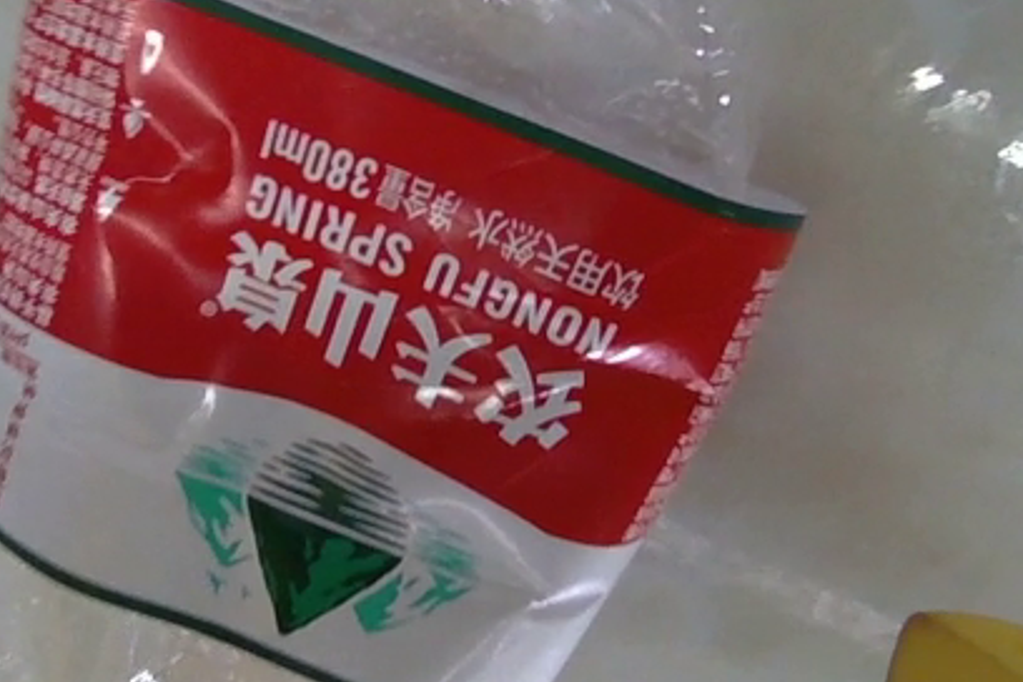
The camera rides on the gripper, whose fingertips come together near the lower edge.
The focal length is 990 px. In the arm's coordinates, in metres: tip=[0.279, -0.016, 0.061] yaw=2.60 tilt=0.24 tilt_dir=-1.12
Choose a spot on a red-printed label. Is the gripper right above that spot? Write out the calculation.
Red-printed label: pixel (241, 206)
Spot straight below the gripper: (420, 583)
Error right in the image: about -0.019 m
Error up in the image: about 0.040 m
Image right, in the arm's axes = (cos(yaw), sin(yaw)) = (cos(2.60), sin(2.60)) = (-0.857, 0.516)
Image up, in the arm's axes = (-sin(yaw), cos(yaw)) = (-0.516, -0.857)
Move = error right * image right + error up * image up = -0.019 * (-0.857, 0.516) + 0.040 * (-0.516, -0.857) = (-0.004, -0.044) m
Goal = tip + move = (0.279, -0.016) + (-0.004, -0.044) = (0.275, -0.060) m
Distance to move = sqrt((-0.004)^2 + (-0.044)^2) = 0.044 m
Lined up (within 0.02 m)? 0.044 >= 0.02, so no
